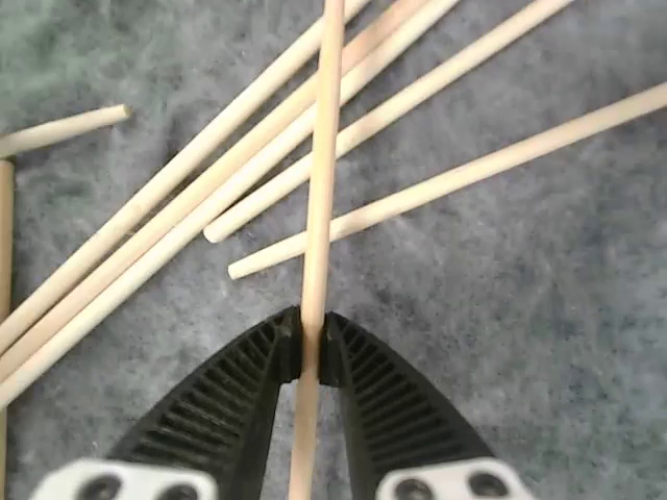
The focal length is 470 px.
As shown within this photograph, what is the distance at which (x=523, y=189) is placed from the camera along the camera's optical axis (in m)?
0.13

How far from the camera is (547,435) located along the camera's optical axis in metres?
0.13

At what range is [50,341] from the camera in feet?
0.44

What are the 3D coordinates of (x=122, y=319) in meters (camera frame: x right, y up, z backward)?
(-0.065, -0.020, -0.138)

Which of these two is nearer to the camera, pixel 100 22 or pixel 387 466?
pixel 387 466

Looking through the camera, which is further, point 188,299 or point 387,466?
point 188,299

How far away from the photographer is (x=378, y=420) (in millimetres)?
92

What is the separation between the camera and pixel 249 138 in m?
0.13

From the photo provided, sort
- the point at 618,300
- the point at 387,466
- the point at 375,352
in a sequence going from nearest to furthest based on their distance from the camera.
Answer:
the point at 387,466 → the point at 375,352 → the point at 618,300

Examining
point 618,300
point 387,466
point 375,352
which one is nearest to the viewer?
point 387,466

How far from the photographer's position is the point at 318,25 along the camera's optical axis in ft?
0.44

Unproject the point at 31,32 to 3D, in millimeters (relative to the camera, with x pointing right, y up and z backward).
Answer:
(-92, 64, -137)

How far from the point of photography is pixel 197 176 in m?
0.14

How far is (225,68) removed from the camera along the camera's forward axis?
5.34 inches

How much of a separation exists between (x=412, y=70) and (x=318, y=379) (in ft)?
0.29

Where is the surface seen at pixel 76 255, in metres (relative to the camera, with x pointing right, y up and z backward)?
(-0.076, -0.001, -0.134)

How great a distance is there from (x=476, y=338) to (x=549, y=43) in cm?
8.5

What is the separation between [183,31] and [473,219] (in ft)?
0.33

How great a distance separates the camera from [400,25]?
0.13 metres

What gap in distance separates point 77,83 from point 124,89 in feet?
0.05

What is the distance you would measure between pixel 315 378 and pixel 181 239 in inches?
2.16

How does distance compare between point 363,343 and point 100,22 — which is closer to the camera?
point 363,343

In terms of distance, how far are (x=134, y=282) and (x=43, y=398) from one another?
44 mm
